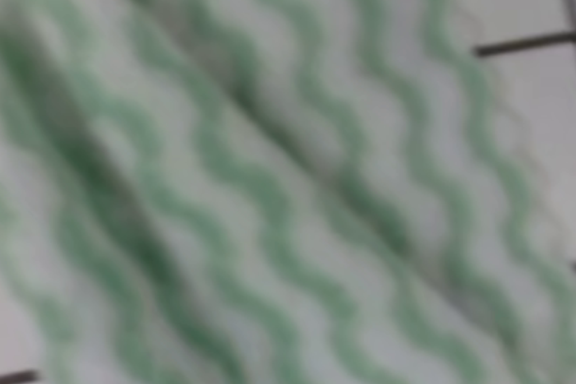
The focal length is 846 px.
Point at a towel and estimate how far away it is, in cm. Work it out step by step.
Position in the image: (242, 239)
Edge pixels: (41, 330), (509, 107)
Size in pixels = √((509 - 41)² + (330 - 107)²) = 518 px
True size ≈ 12.0 cm
Depth = focal length × true size / size in pixels = 846 × 12.0 / 518 = 19.6 cm
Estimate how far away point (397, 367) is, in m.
0.196
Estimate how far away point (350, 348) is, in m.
0.195
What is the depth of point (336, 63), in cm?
19.9
